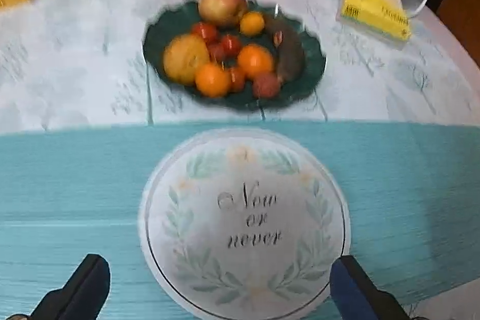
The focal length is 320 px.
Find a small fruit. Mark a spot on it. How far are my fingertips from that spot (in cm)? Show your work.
Where the fingertips would meet: at (215, 257), depth ≈ 13.1 cm
Small fruit: at (213, 81), depth ≈ 32.3 cm
Forward = object depth − fingertip depth = 32.3 − 13.1 = 19.2 cm
Right of the fingertips ≈ -0.2 cm
Down from the fingertips ≈ -13.4 cm
Straight-line distance = √(forward² + right² + down²) = √(19.2² + (-0.2)² + (-13.4)²) = 23.4 cm
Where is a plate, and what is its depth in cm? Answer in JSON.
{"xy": [244, 220], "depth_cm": 29.4}
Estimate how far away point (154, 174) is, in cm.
31.0
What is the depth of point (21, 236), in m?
0.263
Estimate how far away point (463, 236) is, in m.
0.300
